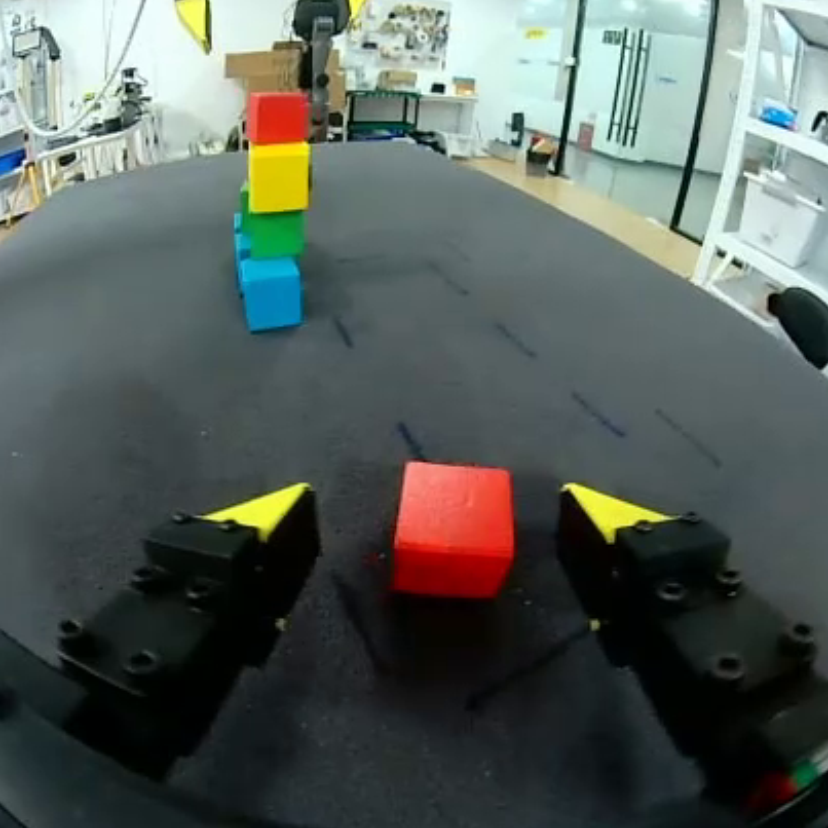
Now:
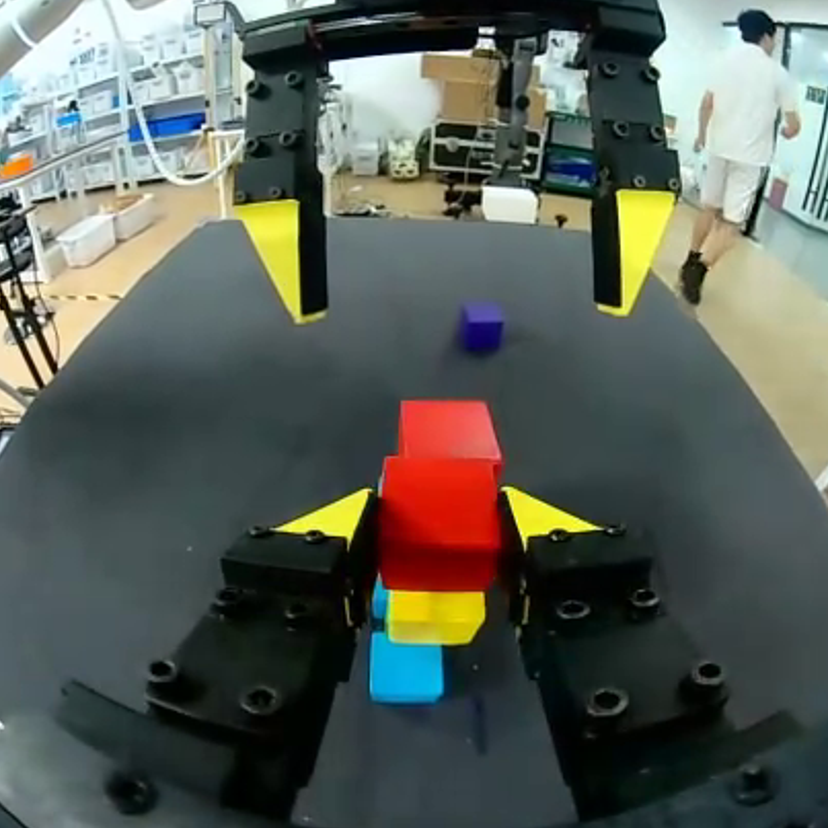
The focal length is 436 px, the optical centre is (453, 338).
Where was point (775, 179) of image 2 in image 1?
[581, 124]
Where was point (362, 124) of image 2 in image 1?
[172, 134]
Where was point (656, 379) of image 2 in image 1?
[442, 190]
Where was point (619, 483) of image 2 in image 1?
[418, 225]
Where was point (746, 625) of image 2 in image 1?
[556, 277]
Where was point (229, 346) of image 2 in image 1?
[105, 225]
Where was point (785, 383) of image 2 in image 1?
hidden
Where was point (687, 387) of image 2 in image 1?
[469, 191]
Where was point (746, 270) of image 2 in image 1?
[558, 202]
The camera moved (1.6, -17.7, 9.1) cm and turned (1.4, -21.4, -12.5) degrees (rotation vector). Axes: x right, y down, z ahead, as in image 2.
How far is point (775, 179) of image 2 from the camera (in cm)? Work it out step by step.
Match in image 1: (581, 124)
Lens distortion: too large to triangulate
Depth by eye ≈ 308.9 cm
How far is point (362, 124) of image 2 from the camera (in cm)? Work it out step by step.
Match in image 1: (172, 134)
Lens distortion: too large to triangulate
Depth by eye ≈ 380.1 cm
